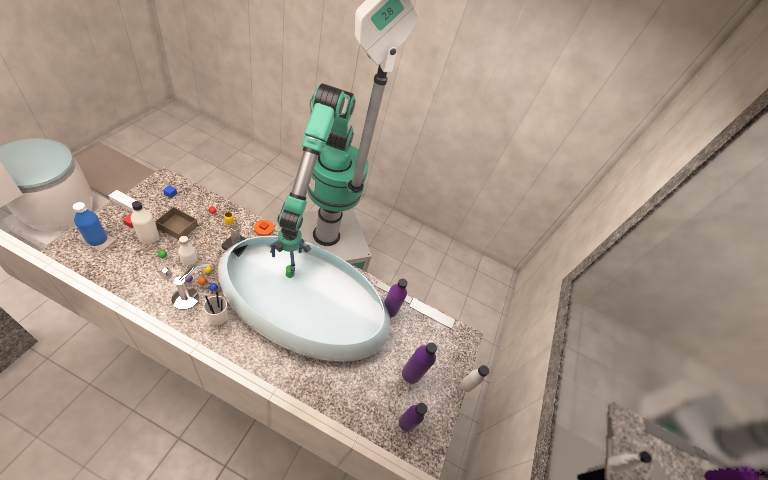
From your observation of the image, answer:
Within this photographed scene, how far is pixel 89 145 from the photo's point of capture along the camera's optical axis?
10.603 feet

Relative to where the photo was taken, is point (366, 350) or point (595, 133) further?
point (595, 133)

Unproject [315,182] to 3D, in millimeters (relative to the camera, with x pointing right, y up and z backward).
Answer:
(-393, 330, -2243)

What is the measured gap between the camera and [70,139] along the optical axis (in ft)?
10.12

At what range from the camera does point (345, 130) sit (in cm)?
197.5

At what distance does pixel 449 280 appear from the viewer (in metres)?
3.21

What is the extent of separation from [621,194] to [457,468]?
185.7cm

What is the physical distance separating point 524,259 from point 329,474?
2200mm

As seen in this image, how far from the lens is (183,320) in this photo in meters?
1.68

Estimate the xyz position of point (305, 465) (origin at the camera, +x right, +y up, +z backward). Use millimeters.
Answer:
(-439, -1261, -2183)

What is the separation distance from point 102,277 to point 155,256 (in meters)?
0.22

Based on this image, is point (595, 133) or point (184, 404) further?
point (595, 133)

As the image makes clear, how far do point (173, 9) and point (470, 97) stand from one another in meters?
2.47

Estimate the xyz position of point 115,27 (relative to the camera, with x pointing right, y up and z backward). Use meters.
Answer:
(-2.059, 1.630, -2.995)

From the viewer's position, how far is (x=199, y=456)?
2.10 metres

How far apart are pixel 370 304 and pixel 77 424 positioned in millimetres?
1694

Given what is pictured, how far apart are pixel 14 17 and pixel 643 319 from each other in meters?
3.73

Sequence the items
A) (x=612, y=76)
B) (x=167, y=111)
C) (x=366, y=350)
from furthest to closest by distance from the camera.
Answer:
(x=167, y=111), (x=612, y=76), (x=366, y=350)

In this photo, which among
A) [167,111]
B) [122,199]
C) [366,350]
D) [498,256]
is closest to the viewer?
[366,350]

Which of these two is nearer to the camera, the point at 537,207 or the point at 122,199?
the point at 122,199

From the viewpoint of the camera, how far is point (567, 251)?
8.341 ft

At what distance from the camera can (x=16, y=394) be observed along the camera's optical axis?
208.6 cm

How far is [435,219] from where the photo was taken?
343.5 centimetres
